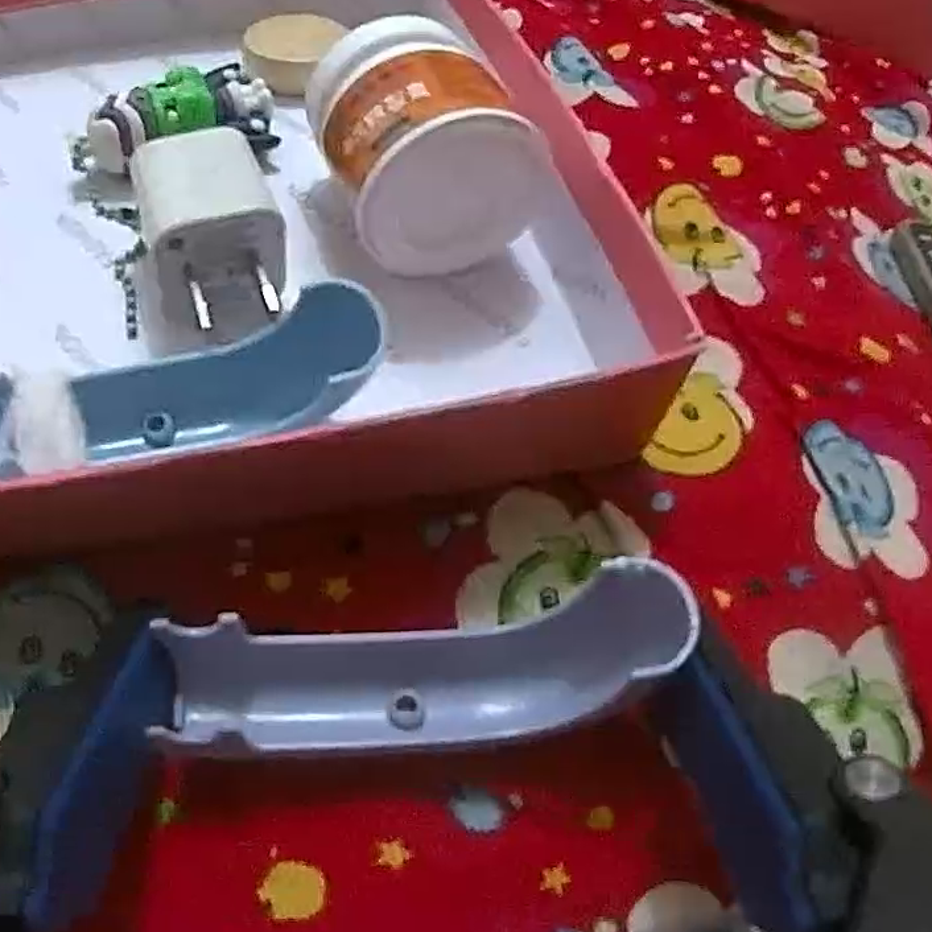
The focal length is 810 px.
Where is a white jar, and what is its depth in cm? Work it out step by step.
Pixel: (433, 148)
Endpoints: (340, 181), (511, 104)
Apparent size = √((511 - 340)² + (181 - 104)²) = 188 px
True size ≈ 3.5 cm
Distance = focal length × true size / apparent size = 810 × 3.5 / 188 = 15.1 cm
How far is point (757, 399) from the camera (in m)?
0.160
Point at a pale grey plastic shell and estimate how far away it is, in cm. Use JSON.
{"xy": [433, 663], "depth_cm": 11.1}
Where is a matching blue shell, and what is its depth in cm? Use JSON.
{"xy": [196, 399], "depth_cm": 13.5}
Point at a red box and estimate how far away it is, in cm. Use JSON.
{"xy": [50, 544], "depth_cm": 11.5}
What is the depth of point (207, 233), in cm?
13.8
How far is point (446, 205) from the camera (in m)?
0.153
